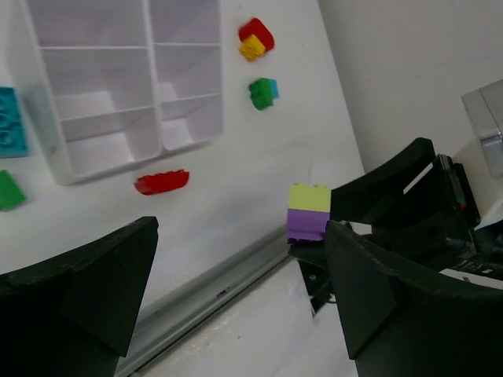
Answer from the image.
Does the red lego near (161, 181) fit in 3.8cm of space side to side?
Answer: Yes.
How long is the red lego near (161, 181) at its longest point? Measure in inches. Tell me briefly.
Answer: Measured along its longest side, the red lego near (161, 181) is about 2.6in.
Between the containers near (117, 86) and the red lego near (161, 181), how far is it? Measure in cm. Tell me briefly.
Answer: Measured in 3D, the distance from the red lego near (161, 181) to the containers near (117, 86) is 11.8cm.
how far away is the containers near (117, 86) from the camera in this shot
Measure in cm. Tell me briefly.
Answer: From the viewpoint of this photo, the containers near (117, 86) is 34.8cm away.
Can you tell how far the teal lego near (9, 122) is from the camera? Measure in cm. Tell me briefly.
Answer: The teal lego near (9, 122) sits 28.7cm from the camera.
